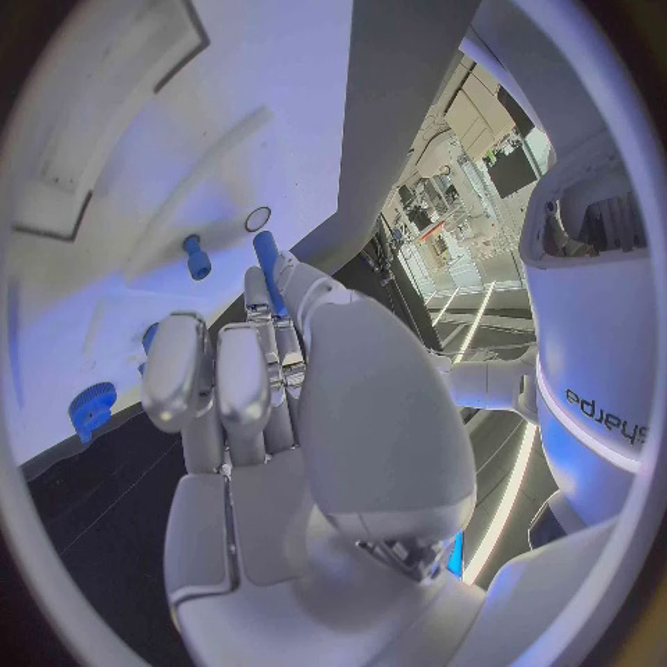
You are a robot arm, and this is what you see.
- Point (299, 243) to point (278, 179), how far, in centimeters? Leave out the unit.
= 11.9
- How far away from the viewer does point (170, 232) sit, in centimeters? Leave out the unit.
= 7.5
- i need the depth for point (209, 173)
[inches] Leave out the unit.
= 2.7
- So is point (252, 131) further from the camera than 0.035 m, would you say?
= yep
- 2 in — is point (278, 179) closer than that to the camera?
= nope
